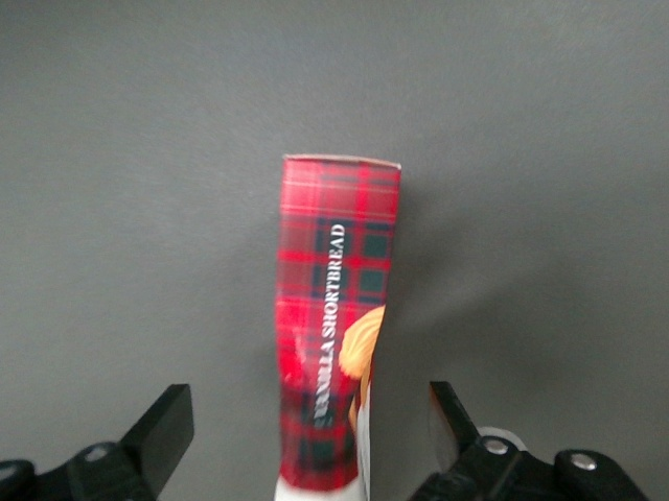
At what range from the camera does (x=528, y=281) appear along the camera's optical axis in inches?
9.43

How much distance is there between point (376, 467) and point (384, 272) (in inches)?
6.70

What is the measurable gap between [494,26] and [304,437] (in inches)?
9.09

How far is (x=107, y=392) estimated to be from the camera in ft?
0.842

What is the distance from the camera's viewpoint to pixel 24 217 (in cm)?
24.5

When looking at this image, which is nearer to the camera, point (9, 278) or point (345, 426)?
point (345, 426)

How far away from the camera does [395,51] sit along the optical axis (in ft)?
0.744

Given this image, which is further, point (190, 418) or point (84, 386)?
point (84, 386)

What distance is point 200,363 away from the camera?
0.252m

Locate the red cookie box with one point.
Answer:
(337, 323)

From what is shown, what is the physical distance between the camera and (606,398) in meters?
0.246

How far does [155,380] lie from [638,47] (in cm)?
34.2

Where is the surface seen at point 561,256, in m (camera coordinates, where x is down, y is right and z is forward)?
(0.000, 0.132, 0.237)

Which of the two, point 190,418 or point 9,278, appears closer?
point 190,418

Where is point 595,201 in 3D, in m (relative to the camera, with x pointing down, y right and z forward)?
(-0.031, 0.149, 0.233)

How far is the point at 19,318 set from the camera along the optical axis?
25.3 cm

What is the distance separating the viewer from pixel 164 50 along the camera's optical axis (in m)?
0.231

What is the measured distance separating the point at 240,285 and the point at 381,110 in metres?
0.132
